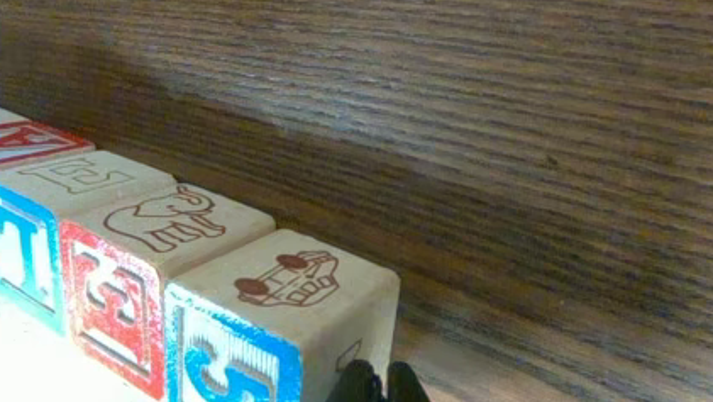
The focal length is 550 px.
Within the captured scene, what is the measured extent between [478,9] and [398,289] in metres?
0.053

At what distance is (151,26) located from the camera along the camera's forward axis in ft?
0.417

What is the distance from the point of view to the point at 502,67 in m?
0.086

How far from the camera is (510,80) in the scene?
86mm

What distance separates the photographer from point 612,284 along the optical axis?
0.279ft

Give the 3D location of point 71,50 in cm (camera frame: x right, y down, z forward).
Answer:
(-7.5, -4.0, 14.5)

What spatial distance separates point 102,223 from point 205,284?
0.093 feet

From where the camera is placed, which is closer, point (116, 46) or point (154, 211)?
point (154, 211)

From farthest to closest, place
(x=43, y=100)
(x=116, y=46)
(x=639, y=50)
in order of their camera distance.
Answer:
1. (x=43, y=100)
2. (x=116, y=46)
3. (x=639, y=50)

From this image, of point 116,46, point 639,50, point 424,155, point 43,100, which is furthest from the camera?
point 43,100

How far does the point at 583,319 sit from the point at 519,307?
0.011m

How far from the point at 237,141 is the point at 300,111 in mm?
19

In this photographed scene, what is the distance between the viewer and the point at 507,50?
85 millimetres

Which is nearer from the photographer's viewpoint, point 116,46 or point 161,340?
point 161,340

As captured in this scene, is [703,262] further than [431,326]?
No

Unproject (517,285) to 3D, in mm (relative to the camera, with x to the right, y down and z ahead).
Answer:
(28, 15, 94)

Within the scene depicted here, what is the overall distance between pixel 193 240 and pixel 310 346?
3.5 cm

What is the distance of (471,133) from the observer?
0.092 metres

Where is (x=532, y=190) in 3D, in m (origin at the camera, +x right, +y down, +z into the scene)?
(0.029, -0.002, 0.088)

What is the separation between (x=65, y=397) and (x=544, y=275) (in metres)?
0.179

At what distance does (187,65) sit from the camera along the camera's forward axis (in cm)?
12.4

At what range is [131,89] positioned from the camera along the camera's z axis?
13.6 cm

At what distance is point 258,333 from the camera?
0.085m
